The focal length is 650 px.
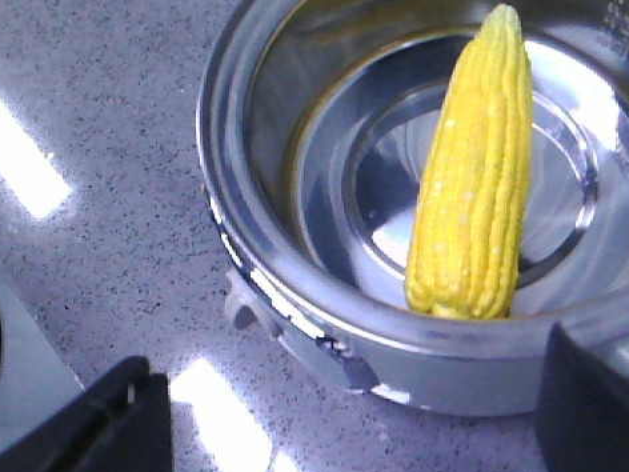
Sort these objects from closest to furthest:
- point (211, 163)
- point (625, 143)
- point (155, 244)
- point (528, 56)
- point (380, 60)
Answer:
point (211, 163) → point (625, 143) → point (528, 56) → point (380, 60) → point (155, 244)

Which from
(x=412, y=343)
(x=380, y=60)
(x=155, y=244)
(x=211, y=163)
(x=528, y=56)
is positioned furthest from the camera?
(x=155, y=244)

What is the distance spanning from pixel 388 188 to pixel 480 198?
0.089m

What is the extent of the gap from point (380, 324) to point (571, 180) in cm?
16.0

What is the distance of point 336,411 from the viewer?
36.1 cm

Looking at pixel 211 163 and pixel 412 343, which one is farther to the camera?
pixel 211 163

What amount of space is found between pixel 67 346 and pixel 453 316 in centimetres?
24.3

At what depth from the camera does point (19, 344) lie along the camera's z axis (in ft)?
4.280

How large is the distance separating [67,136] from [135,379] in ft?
1.302

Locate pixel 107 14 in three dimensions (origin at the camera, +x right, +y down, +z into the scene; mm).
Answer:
(-156, -168, 500)

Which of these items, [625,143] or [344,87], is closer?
[625,143]

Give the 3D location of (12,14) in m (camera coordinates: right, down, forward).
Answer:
(-0.233, -0.172, 0.516)

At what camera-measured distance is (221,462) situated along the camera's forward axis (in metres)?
0.362

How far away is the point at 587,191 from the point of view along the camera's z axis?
0.332 metres

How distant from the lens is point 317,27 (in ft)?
1.080

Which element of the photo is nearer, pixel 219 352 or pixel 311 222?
pixel 311 222

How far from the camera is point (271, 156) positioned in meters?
0.324

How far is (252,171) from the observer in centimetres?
28.3

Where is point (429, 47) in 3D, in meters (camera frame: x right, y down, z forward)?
(0.066, -0.108, 0.373)

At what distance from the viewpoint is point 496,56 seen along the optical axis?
1.074 feet

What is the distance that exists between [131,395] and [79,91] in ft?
1.382

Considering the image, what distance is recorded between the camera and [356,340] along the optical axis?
0.243 metres

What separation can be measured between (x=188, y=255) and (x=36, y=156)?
0.456 ft
